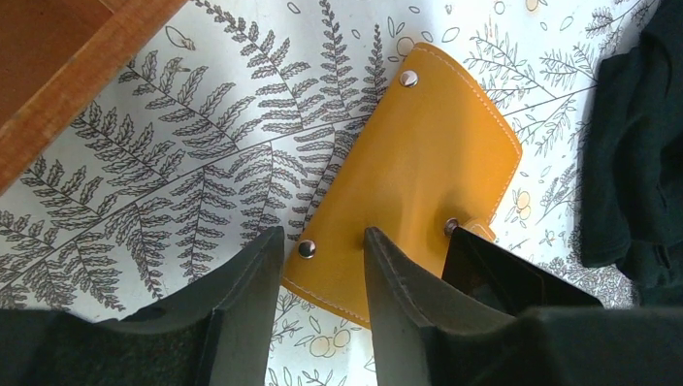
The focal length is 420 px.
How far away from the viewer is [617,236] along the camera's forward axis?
24.3cm

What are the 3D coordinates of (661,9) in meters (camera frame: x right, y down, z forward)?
(0.184, -0.106, 0.240)

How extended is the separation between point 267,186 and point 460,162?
0.08m

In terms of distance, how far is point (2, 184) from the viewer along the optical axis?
68 millimetres

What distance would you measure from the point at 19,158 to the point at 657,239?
29.6cm

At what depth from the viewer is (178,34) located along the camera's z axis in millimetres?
121

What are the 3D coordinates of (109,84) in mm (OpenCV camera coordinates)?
(-66, -31, 114)

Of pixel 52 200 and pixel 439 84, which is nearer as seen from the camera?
pixel 52 200

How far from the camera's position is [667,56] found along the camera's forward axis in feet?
0.72

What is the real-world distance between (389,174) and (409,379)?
94mm

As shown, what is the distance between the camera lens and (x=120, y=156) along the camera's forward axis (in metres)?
0.12

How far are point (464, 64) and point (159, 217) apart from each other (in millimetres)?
138

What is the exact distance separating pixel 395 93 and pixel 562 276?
175 mm

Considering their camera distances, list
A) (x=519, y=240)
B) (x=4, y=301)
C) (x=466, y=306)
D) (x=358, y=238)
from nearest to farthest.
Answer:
(x=466, y=306)
(x=4, y=301)
(x=358, y=238)
(x=519, y=240)

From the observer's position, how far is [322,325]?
170 millimetres

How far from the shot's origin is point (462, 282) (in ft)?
0.48

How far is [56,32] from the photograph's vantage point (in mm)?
103

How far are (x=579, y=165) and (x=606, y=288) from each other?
0.10 meters

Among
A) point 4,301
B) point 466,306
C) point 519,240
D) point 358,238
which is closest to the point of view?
point 466,306

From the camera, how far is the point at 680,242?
280 mm

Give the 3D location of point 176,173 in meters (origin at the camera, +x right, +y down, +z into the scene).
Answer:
(-0.052, -0.006, 0.129)

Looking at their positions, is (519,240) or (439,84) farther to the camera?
(519,240)

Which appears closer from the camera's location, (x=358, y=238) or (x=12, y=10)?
(x=12, y=10)
